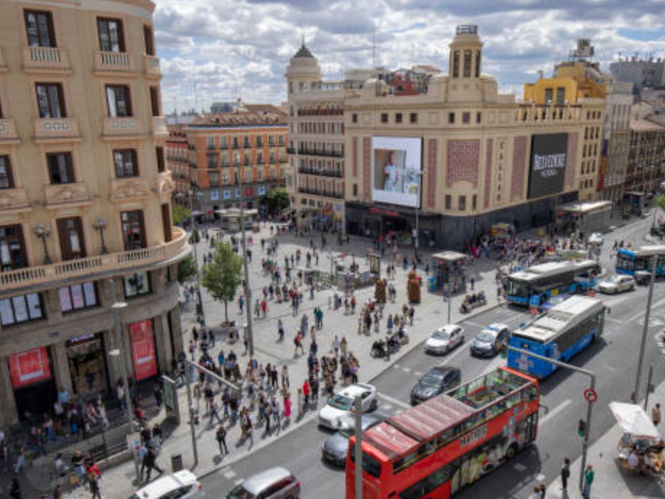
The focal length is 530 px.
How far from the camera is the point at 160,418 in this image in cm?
2770

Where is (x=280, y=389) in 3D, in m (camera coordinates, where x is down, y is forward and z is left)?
(8.12, 30.85, 3.01)

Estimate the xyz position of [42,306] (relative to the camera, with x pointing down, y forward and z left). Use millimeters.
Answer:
(2868, 26996, 14592)

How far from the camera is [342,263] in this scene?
183 feet

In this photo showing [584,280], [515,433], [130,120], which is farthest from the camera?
[584,280]

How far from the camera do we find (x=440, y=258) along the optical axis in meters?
46.3

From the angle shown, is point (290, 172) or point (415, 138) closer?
point (415, 138)

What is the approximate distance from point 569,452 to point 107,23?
30323 mm

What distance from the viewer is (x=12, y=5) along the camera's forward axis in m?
24.2

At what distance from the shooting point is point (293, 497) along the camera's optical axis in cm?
2084

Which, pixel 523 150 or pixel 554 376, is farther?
pixel 523 150

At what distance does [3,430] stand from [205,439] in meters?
9.82

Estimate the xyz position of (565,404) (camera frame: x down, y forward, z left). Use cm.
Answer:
(816, 2782, -1227)

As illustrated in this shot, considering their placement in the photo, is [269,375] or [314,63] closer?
[269,375]

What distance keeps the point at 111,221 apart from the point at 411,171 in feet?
131

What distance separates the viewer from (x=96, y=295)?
28.4m

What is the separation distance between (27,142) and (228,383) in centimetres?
1546

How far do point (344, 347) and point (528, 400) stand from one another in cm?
1286

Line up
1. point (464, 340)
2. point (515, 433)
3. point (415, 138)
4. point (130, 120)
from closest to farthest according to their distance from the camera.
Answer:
1. point (515, 433)
2. point (130, 120)
3. point (464, 340)
4. point (415, 138)

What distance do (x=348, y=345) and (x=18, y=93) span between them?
78.2ft

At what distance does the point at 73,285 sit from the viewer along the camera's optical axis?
27.4 m

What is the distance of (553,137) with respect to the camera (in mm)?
69960

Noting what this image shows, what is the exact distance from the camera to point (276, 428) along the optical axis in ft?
87.1
